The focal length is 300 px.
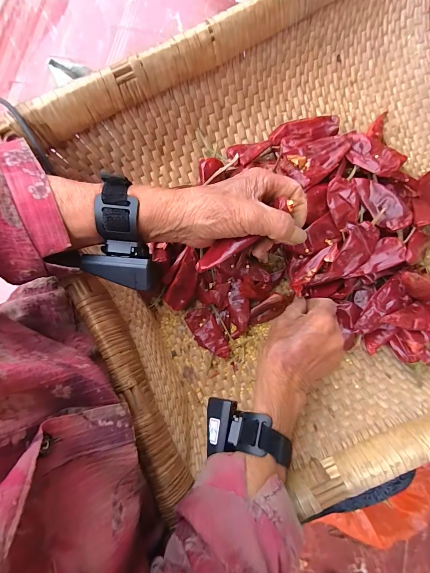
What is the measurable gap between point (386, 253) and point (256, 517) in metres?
0.299

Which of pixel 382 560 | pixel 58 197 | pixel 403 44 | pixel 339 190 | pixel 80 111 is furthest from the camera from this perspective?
pixel 382 560

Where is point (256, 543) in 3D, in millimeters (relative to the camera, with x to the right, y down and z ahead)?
(33, 205, 234)

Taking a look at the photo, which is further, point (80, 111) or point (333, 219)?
point (333, 219)

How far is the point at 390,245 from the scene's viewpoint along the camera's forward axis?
34.5 cm

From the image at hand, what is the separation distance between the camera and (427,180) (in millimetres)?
364

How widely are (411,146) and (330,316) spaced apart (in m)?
0.279

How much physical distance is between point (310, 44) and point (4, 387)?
0.475m

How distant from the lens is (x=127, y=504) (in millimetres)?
228

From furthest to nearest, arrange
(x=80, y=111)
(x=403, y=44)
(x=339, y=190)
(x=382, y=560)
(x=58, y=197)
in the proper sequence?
(x=382, y=560) > (x=403, y=44) > (x=339, y=190) > (x=80, y=111) > (x=58, y=197)

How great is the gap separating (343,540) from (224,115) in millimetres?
999

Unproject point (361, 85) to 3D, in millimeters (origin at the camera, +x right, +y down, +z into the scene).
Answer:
(194, -267, 401)

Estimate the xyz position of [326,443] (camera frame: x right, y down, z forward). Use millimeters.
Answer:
(128, 180, 338)

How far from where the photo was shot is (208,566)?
21.8 centimetres

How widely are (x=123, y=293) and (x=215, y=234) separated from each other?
0.159 meters

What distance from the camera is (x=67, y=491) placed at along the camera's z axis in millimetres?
196

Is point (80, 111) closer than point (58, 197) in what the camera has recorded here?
No

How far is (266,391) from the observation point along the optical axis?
0.971 ft

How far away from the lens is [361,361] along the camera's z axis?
0.393m

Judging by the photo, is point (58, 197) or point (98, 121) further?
point (98, 121)

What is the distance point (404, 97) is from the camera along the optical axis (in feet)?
1.301

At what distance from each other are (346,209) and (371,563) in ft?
3.069

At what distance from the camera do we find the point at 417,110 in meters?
0.395
